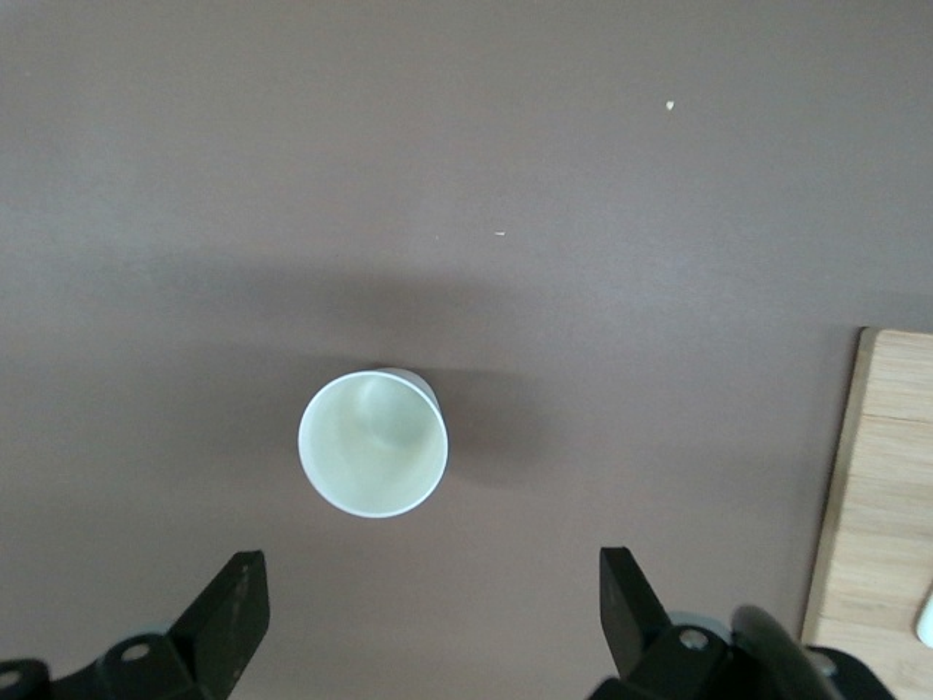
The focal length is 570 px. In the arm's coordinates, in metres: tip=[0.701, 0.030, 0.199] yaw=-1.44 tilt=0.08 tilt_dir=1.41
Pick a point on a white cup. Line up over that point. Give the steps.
White cup: at (371, 430)
Where the gripper would land: (474, 415)
Offset right in the picture ≈ -0.068 m
Offset up in the picture ≈ -0.009 m
Picture right, in the arm's axes = (cos(yaw), sin(yaw)) = (cos(-1.44), sin(-1.44)) = (0.130, -0.991)
Picture up, in the arm's axes = (-sin(yaw), cos(yaw)) = (0.991, 0.130)
Move = offset right * picture right + offset up * picture up = -0.068 * (0.130, -0.991) + (-0.009) * (0.991, 0.130) = (-0.018, 0.066) m
Goal = tip + move = (0.701, 0.030) + (-0.018, 0.066) = (0.683, 0.096) m
Length of the move = sqrt((-0.018)^2 + 0.066^2) = 0.068 m
Lined up before the move (within 0.02 m)? 0.068 >= 0.02, so no
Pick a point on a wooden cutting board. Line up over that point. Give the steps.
Wooden cutting board: at (872, 575)
Where the gripper would land: (474, 415)
Offset right in the picture ≈ 0.245 m
Offset up in the picture ≈ -0.098 m
Picture right, in the arm's axes = (cos(yaw), sin(yaw)) = (cos(-1.44), sin(-1.44)) = (0.130, -0.991)
Picture up, in the arm's axes = (-sin(yaw), cos(yaw)) = (0.991, 0.130)
Move = offset right * picture right + offset up * picture up = 0.245 * (0.130, -0.991) + (-0.098) * (0.991, 0.130) = (-0.065, -0.256) m
Goal = tip + move = (0.701, 0.030) + (-0.065, -0.256) = (0.636, -0.226) m
Length of the move = sqrt((-0.065)^2 + (-0.256)^2) = 0.264 m
Lined up before the move (within 0.02 m)? 0.264 >= 0.02, so no
